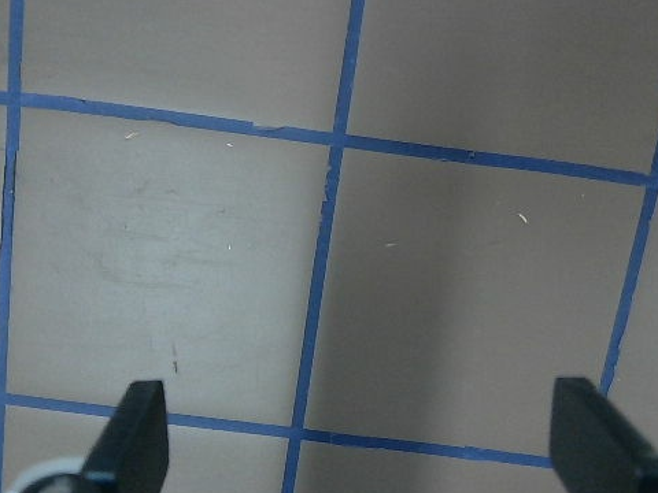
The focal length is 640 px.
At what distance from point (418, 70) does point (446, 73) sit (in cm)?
2.0

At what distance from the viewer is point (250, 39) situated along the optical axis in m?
0.456

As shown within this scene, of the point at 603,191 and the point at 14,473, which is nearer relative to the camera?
the point at 603,191

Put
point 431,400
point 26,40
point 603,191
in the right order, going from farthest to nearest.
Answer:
point 431,400, point 603,191, point 26,40

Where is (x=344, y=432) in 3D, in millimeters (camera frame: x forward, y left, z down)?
(522, -13, 150)

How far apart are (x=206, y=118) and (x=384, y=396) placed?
0.257 metres

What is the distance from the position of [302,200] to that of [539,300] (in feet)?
0.655

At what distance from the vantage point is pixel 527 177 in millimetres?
482

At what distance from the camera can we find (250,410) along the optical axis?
51.6cm

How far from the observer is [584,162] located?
1.579 ft

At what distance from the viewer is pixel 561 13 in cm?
45.8

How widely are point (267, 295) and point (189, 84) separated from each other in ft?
0.552

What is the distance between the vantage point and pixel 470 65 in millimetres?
464

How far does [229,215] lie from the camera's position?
48.3 centimetres

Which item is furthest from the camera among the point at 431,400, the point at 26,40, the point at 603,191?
the point at 431,400

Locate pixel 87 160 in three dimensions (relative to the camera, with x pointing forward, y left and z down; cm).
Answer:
(47.1, 18.0, -6.4)

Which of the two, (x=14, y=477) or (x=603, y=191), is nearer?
(x=603, y=191)

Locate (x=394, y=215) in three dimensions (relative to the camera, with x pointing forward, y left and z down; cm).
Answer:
(48.6, -4.9, -2.3)

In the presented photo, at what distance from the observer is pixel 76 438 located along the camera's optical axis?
0.517 metres

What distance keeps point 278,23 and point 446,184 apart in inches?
6.65

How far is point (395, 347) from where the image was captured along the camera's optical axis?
0.508 m

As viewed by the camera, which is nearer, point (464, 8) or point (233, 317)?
point (464, 8)

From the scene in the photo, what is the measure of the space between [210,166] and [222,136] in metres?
0.024
